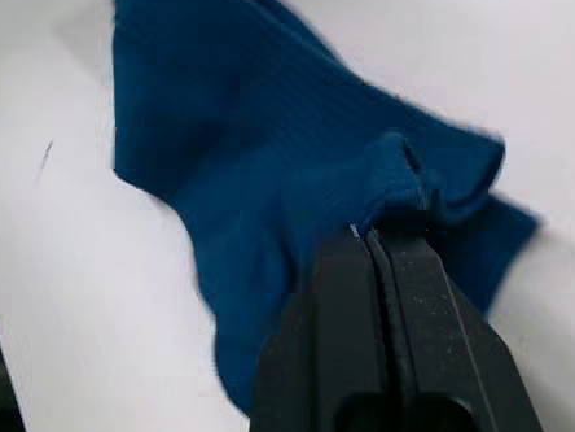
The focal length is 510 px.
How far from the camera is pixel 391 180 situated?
9.3cm

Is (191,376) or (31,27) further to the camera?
(31,27)

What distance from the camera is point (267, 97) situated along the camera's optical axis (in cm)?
16.3

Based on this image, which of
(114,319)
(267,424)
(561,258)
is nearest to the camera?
(267,424)

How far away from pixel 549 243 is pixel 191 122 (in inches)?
4.72

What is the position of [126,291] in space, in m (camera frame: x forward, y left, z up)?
(0.180, 0.055, -0.026)

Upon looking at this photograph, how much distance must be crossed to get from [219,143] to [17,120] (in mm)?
128

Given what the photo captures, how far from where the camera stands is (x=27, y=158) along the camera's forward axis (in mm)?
230

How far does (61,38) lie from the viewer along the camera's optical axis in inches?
10.52

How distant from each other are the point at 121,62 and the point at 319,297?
0.461ft

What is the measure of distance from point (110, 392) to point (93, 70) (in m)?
0.154

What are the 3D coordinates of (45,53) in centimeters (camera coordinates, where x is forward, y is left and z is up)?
(26.5, 12.5, 8.4)

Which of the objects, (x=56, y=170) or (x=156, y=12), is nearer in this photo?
(x=156, y=12)

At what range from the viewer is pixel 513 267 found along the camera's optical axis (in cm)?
14.1

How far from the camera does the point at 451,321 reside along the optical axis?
0.065 m

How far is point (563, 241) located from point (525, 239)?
0.012m

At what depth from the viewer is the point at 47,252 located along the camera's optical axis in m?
0.200

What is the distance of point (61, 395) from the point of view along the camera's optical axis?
0.170 meters

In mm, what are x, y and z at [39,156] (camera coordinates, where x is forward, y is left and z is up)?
(228, 109, 26)

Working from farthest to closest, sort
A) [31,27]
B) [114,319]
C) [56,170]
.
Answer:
[31,27] > [56,170] > [114,319]

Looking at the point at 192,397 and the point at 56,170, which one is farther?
the point at 56,170

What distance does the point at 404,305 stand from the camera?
6.6 centimetres

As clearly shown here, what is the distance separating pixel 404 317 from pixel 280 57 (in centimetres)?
11.5
